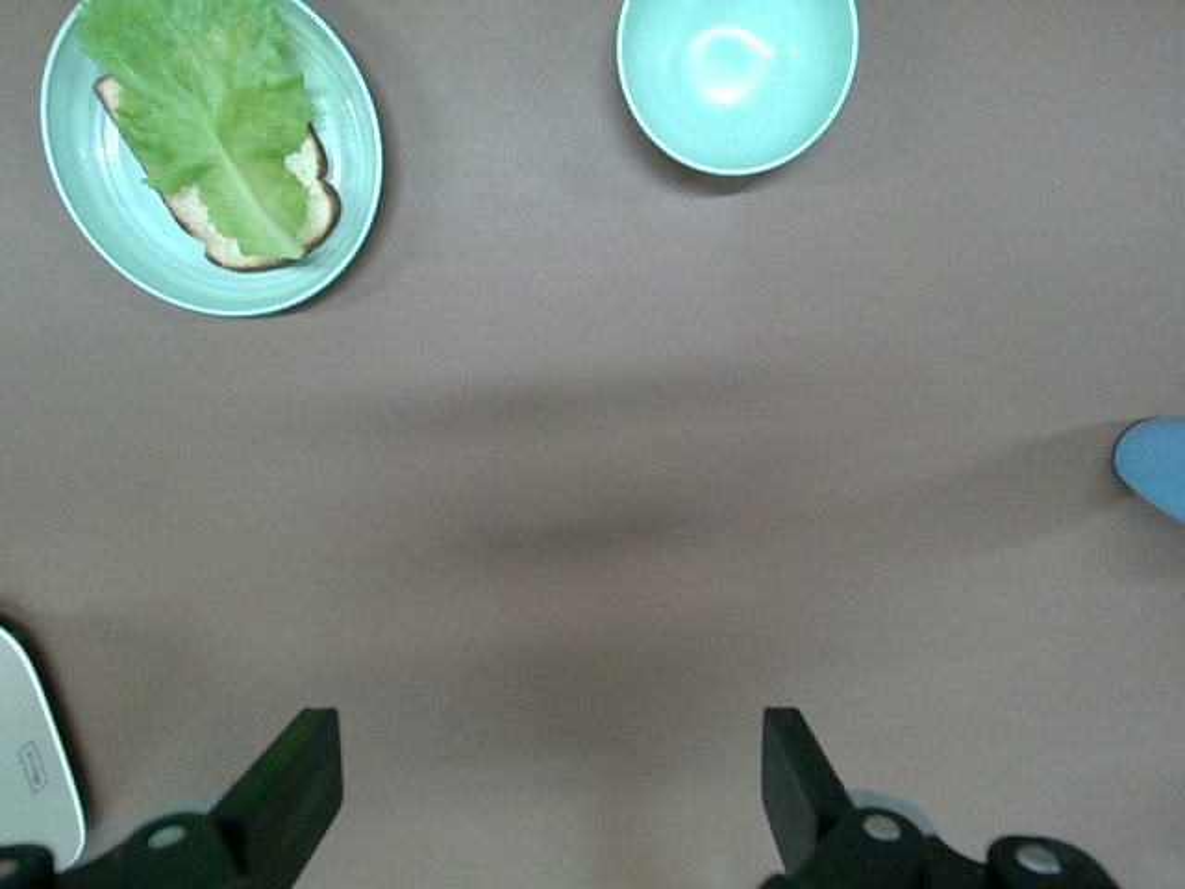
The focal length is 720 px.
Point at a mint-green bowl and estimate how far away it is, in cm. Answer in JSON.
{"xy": [734, 84], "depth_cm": 44.0}
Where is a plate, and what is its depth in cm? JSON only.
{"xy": [117, 212], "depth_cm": 44.8}
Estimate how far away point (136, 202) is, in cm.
44.8
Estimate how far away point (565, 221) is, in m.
0.470
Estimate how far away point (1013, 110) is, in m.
0.459
